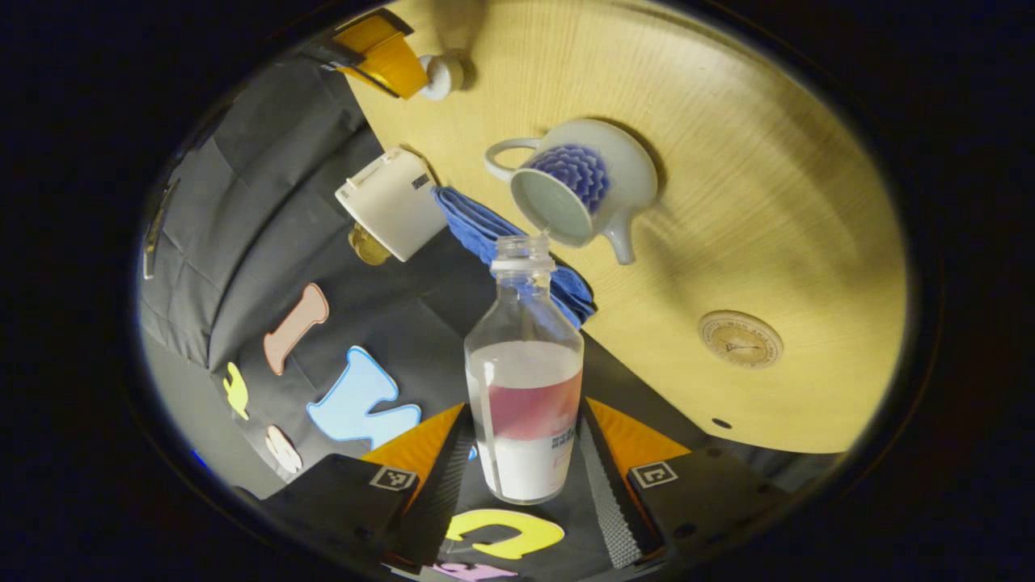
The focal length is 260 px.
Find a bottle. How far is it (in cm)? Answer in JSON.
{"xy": [522, 344], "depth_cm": 10.1}
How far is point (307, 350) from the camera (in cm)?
50.4
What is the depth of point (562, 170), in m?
0.111
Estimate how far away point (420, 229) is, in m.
0.508
